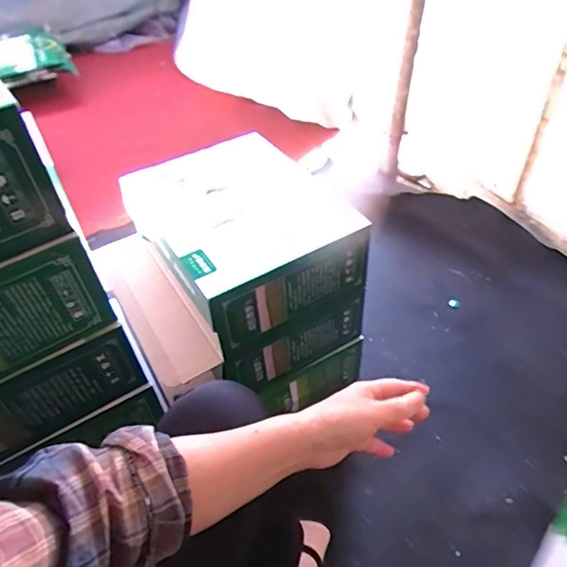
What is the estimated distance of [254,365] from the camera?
778mm

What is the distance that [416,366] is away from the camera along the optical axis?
1042mm

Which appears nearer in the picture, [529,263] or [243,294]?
[243,294]

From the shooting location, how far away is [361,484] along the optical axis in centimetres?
81.8

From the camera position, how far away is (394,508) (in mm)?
802

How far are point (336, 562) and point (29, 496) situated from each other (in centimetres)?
56.0

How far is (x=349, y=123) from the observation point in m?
2.001

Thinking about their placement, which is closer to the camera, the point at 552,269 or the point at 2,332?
the point at 2,332

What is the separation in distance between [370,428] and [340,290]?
36.1 centimetres

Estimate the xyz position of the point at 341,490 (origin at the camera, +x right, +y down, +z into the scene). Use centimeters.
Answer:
(9.8, 34.9, 80.3)

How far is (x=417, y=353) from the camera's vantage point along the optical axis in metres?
1.063

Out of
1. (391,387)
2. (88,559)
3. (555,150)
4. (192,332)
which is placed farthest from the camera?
(555,150)

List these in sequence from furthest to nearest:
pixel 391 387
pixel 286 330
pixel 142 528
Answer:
pixel 286 330
pixel 391 387
pixel 142 528

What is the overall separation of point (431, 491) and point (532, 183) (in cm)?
80.8

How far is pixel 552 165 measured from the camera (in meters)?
1.157

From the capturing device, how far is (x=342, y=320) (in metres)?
0.835

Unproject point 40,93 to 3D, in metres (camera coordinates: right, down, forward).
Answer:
(-1.134, -0.885, 2.228)

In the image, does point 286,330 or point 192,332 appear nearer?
point 286,330

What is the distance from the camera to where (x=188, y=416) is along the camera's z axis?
1.658 ft

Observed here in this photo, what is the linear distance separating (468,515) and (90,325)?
2.235ft

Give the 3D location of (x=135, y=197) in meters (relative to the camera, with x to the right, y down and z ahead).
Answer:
(-0.283, -0.165, 0.912)

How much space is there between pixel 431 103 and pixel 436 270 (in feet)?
1.904

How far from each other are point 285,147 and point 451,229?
826mm
